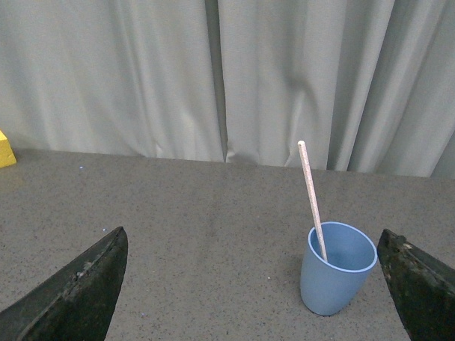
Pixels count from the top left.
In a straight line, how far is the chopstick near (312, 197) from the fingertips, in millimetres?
245
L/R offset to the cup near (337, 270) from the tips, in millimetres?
right: 112
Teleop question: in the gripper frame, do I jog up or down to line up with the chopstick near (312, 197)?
down
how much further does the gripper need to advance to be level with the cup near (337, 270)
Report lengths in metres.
0.148
